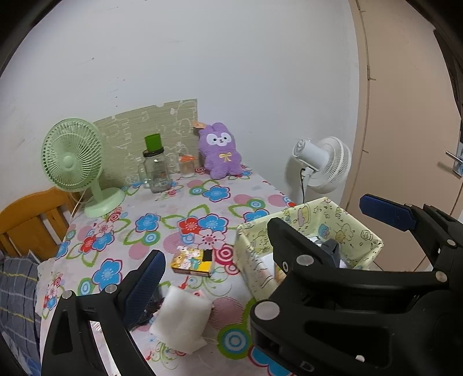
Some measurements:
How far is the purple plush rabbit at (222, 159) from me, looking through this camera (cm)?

59.5 cm

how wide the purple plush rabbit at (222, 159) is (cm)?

11.9 cm

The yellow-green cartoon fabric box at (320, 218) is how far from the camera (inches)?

12.9 in

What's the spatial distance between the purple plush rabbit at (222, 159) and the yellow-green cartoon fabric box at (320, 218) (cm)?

38.4 cm

